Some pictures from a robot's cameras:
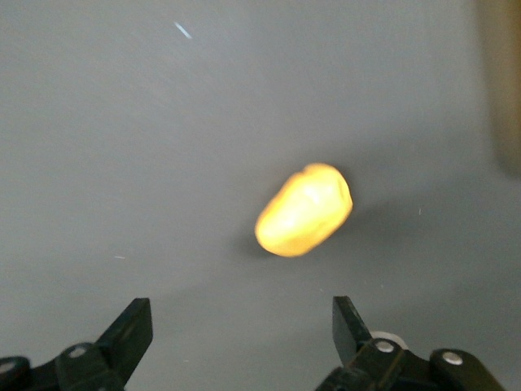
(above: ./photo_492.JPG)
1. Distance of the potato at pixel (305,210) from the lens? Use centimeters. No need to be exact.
27 cm.
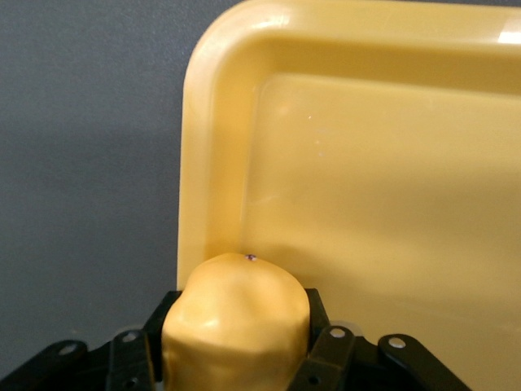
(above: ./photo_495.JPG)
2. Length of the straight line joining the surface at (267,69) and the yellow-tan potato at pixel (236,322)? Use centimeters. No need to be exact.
11 cm.
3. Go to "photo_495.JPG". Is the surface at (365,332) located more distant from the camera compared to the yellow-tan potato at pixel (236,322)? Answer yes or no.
Yes.
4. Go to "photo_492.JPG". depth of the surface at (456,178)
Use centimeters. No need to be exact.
30 cm.
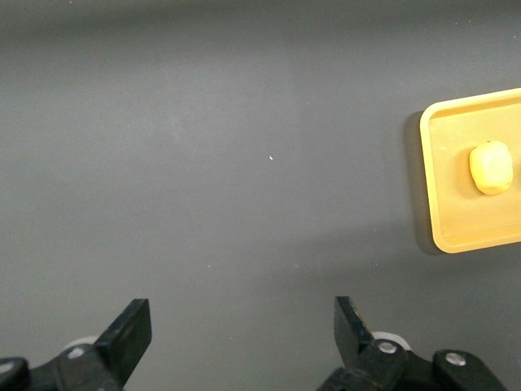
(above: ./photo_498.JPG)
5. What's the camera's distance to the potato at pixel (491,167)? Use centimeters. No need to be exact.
52 cm.
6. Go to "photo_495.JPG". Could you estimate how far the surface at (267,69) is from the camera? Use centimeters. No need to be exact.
14 cm.
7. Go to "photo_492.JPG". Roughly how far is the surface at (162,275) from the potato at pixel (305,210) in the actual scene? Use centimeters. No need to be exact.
17 cm.
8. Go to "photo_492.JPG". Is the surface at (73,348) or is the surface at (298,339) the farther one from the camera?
The surface at (298,339).
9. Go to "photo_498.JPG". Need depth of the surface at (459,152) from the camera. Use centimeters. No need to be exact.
56 cm.
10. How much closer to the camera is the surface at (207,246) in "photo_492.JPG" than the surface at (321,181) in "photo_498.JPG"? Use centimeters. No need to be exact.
24 cm.
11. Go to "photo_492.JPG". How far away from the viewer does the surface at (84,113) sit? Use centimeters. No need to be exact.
29 cm.
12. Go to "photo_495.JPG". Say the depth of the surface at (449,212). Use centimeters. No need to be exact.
15 cm.
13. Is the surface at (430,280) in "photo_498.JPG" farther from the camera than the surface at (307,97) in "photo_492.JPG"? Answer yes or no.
Yes.
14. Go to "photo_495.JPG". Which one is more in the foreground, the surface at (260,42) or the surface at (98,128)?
The surface at (260,42).
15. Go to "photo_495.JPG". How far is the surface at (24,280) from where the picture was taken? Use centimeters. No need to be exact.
22 cm.
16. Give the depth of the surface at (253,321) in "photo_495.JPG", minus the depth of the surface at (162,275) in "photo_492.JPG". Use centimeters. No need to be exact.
-22 cm.
